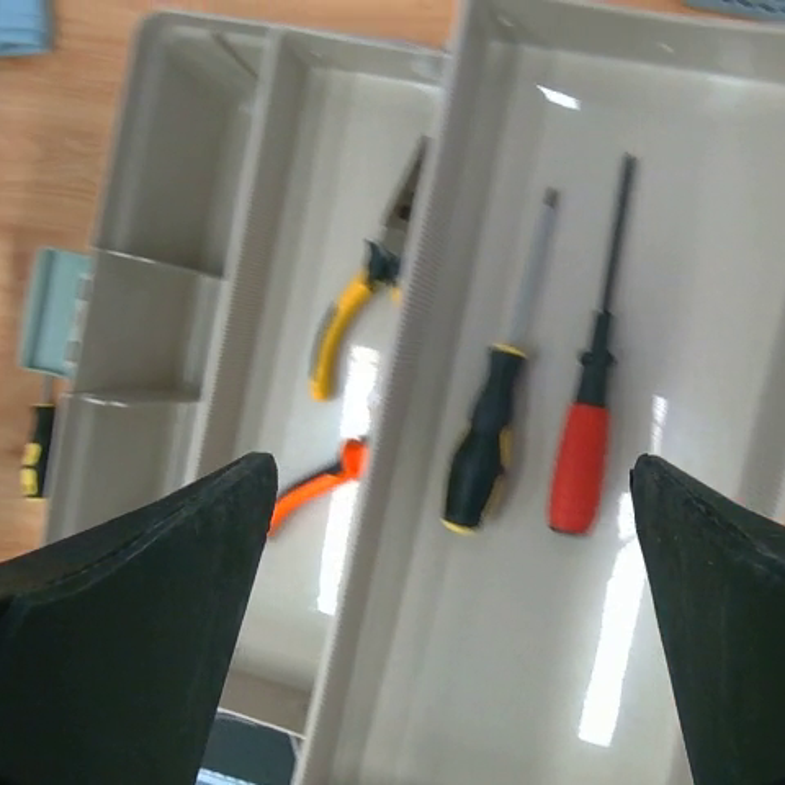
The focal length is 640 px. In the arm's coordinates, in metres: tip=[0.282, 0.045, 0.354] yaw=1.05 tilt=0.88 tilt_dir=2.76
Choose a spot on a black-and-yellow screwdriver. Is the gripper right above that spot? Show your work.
Black-and-yellow screwdriver: at (475, 475)
Going straight down, the gripper lands at: (516, 431)
Offset right in the picture: about -0.016 m
Offset up in the picture: about -0.018 m
Picture right, in the arm's axes = (cos(yaw), sin(yaw)) = (cos(1.05), sin(1.05)) = (0.498, 0.867)
Picture up, in the arm's axes = (-sin(yaw), cos(yaw)) = (-0.867, 0.498)
Move = offset right * picture right + offset up * picture up = -0.016 * (0.498, 0.867) + (-0.018) * (-0.867, 0.498) = (0.008, -0.023) m
Target = tip + move = (0.282, 0.045) + (0.008, -0.023) = (0.290, 0.022) m
Distance to move = sqrt(0.008^2 + (-0.023)^2) = 0.024 m
Lined up (within 0.02 m)? 0.024 >= 0.02, so no
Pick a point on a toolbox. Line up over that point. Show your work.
Toolbox: at (493, 654)
Going straight down, the gripper lands at: (516, 431)
Offset right in the picture: about -0.011 m
Offset up in the picture: about -0.105 m
Picture right, in the arm's axes = (cos(yaw), sin(yaw)) = (cos(1.05), sin(1.05)) = (0.498, 0.867)
Picture up, in the arm's axes = (-sin(yaw), cos(yaw)) = (-0.867, 0.498)
Move = offset right * picture right + offset up * picture up = -0.011 * (0.498, 0.867) + (-0.105) * (-0.867, 0.498) = (0.086, -0.062) m
Target = tip + move = (0.282, 0.045) + (0.086, -0.062) = (0.368, -0.017) m
Distance to move = sqrt(0.086^2 + (-0.062)^2) = 0.106 m
Lined up already (within 0.02 m)? 0.106 >= 0.02, so no
